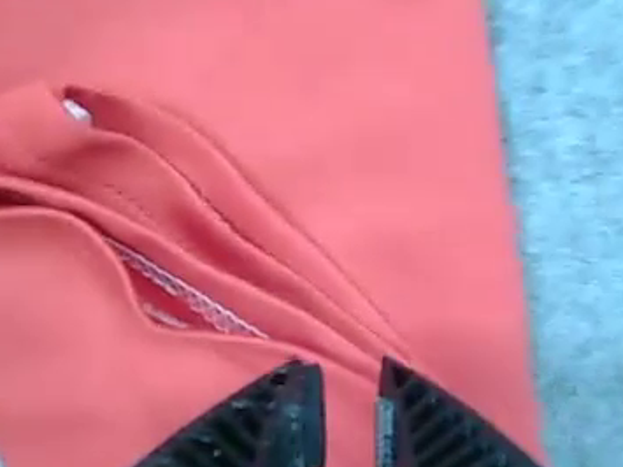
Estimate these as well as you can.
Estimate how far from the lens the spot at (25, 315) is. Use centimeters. 15.3
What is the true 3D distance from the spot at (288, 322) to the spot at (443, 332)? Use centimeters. 3.5
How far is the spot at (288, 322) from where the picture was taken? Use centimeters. 15.9
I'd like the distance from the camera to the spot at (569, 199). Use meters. 0.173
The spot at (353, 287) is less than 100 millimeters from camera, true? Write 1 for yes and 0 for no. 0
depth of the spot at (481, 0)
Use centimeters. 15.5
